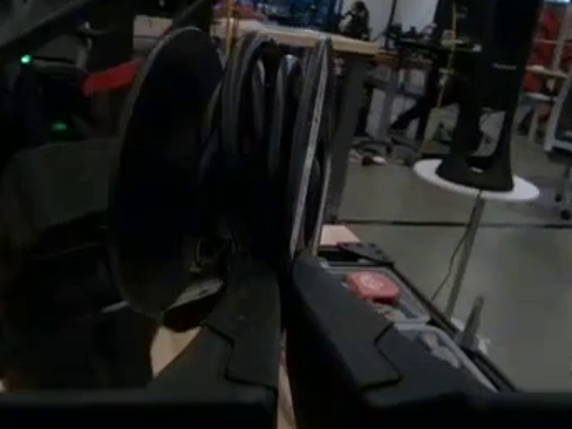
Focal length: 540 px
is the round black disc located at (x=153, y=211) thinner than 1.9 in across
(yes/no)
Yes

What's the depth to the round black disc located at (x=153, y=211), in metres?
Approximately 0.127 m

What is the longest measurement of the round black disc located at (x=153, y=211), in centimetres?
Approximately 6.7 cm

